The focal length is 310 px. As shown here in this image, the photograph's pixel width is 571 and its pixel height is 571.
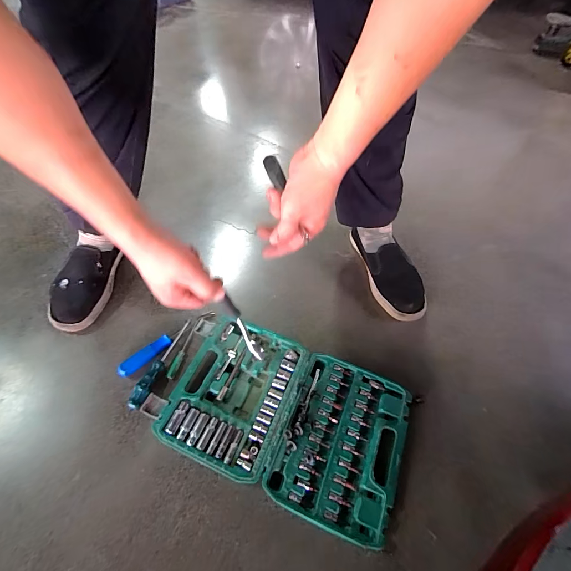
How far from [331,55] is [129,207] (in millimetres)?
412

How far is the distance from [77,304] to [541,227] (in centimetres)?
148.8

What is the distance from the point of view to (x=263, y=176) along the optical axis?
9.004ft

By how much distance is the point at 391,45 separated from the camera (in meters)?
0.277

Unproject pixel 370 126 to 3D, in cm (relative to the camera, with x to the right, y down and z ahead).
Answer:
(8.9, -16.7, 33.3)

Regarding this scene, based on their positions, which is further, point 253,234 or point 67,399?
point 253,234

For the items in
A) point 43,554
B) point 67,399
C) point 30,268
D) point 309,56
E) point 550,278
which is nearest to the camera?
point 43,554

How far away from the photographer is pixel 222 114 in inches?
101.31

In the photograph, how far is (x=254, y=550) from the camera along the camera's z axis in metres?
0.445

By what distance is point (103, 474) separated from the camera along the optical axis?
487 mm

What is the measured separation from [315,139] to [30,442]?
0.644 meters

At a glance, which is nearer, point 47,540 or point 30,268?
point 47,540

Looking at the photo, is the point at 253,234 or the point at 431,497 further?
the point at 253,234

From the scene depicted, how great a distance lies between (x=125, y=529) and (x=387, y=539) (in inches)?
15.28

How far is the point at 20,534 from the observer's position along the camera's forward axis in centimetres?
43.8

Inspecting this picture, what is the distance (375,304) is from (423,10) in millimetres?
525

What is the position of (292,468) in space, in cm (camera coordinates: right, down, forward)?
(1.2, 28.7, 48.4)

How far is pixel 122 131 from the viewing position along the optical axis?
48.9 centimetres

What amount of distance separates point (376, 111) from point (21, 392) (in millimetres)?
712

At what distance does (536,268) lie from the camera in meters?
1.011

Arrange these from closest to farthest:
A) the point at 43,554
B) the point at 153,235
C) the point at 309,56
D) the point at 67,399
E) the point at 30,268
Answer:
the point at 153,235 < the point at 43,554 < the point at 67,399 < the point at 30,268 < the point at 309,56

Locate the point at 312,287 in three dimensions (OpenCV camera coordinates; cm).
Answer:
(6.5, 0.7, 74.9)

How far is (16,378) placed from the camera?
0.561 m
